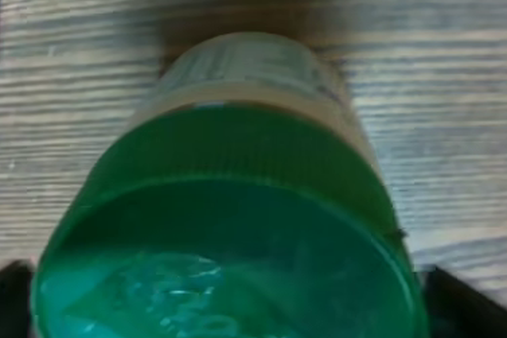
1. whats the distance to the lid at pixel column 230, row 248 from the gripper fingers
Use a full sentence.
The distance from the fingertips to the lid at pixel column 230, row 248 is 3.6 cm.
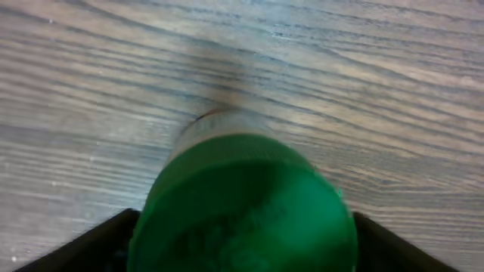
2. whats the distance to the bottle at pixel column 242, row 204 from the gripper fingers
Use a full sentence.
The distance from the fingertips to the bottle at pixel column 242, row 204 is 3.6 cm.
